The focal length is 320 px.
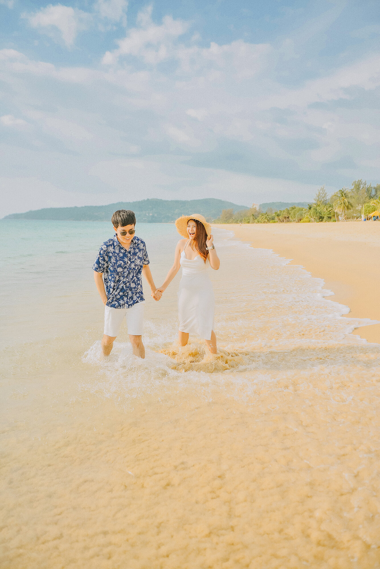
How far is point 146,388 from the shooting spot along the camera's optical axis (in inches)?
143

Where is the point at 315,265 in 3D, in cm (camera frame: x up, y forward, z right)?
(76, 1319, 513)

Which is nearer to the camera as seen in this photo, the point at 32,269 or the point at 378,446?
the point at 378,446

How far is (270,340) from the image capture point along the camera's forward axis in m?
5.10

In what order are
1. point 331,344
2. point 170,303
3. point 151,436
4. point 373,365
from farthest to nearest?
1. point 170,303
2. point 331,344
3. point 373,365
4. point 151,436

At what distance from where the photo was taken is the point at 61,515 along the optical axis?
206 centimetres

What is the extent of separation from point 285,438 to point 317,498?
0.61m

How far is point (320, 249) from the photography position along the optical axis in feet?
62.6

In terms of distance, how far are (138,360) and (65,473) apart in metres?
1.74

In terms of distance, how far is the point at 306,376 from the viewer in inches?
150

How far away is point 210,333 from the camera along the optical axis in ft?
13.5

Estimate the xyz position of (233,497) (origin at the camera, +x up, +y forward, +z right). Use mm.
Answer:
(-1420, 2141, 287)

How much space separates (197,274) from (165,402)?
158 cm

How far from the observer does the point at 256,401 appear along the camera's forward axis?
10.8ft

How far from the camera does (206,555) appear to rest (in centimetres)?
181

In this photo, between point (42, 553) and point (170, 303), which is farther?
point (170, 303)

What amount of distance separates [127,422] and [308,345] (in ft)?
9.82

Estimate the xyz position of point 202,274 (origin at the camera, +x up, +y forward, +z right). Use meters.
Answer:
(0.12, 4.11, 0.17)

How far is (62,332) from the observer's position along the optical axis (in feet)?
18.5

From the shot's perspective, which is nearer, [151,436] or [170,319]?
[151,436]

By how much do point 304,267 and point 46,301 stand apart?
970 centimetres

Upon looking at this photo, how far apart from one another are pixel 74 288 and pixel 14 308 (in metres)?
2.41

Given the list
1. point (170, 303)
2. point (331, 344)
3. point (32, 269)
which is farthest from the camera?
point (32, 269)
